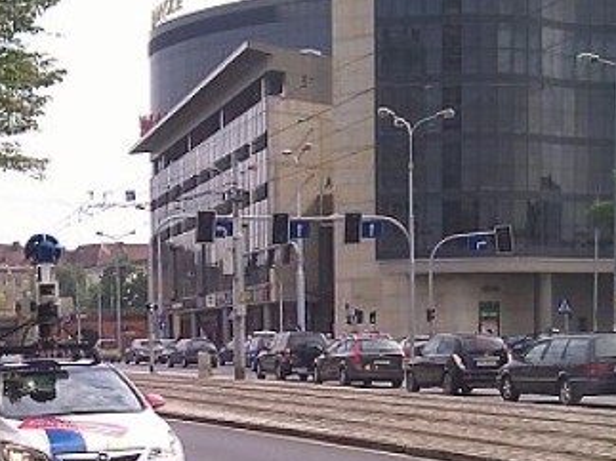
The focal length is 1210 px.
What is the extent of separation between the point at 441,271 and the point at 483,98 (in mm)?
10821

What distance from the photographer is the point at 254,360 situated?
50635 mm

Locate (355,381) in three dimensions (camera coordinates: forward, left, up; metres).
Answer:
(37.12, -1.47, -4.68)

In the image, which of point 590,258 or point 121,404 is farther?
point 590,258

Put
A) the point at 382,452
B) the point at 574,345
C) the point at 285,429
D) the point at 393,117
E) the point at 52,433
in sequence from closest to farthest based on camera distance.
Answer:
1. the point at 52,433
2. the point at 382,452
3. the point at 285,429
4. the point at 574,345
5. the point at 393,117

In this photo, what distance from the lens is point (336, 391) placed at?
30.2m

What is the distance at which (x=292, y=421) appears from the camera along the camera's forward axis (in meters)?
21.0

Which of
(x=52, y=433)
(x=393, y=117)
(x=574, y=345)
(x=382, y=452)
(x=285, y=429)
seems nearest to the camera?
(x=52, y=433)

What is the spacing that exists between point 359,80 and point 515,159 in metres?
11.0

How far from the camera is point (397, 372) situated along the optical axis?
1398 inches

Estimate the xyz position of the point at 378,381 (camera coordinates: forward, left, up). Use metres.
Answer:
(38.49, -2.26, -4.85)

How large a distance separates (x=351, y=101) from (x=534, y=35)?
11979mm

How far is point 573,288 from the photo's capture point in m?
77.5

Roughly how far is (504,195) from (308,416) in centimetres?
5375

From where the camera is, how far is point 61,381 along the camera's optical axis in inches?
439

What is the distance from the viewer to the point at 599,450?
1521 cm

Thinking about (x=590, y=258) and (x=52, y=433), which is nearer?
(x=52, y=433)

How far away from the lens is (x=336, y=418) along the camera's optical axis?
21.5 m

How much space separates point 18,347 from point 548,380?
13.9 m

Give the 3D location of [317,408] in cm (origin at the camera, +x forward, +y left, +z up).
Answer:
(2427, -19, -361)

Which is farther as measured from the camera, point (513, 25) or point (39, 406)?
point (513, 25)

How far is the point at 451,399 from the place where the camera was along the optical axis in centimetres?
2719

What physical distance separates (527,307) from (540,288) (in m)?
1.64
